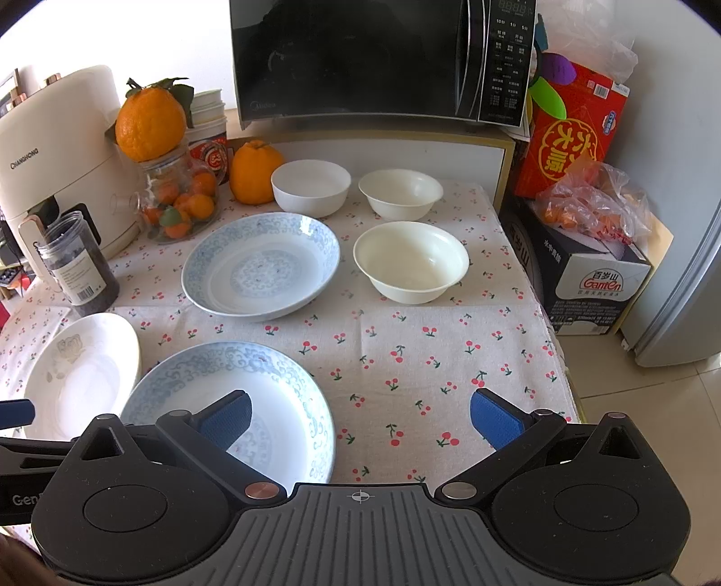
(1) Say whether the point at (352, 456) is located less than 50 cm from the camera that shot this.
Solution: Yes
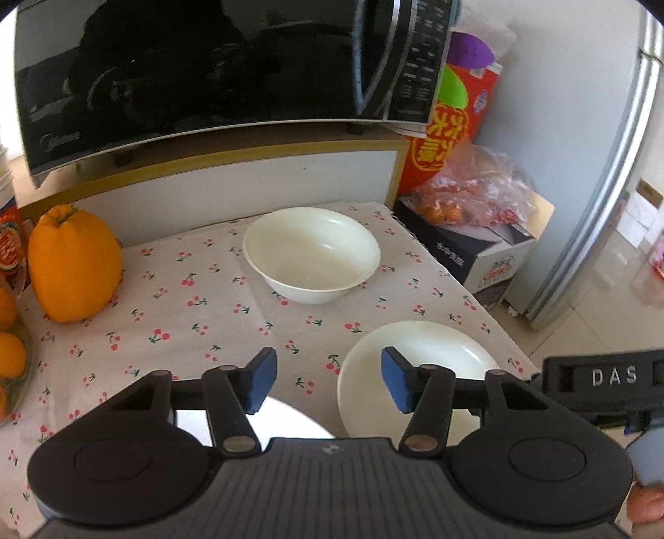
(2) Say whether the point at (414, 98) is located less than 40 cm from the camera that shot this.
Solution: Yes
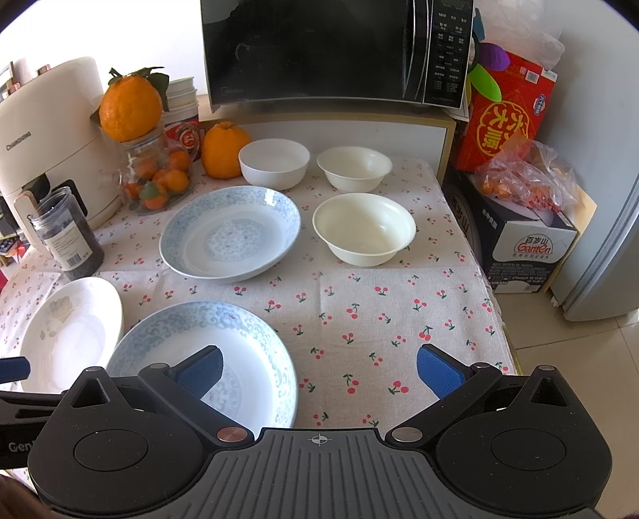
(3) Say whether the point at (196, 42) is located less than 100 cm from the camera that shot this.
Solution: Yes
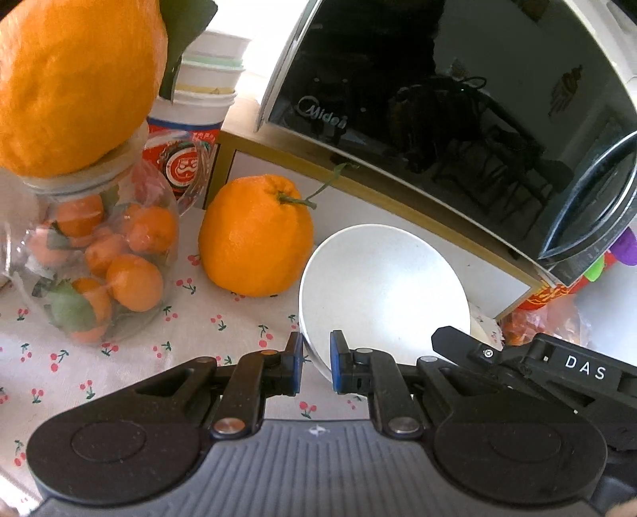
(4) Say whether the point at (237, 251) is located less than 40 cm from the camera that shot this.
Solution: Yes
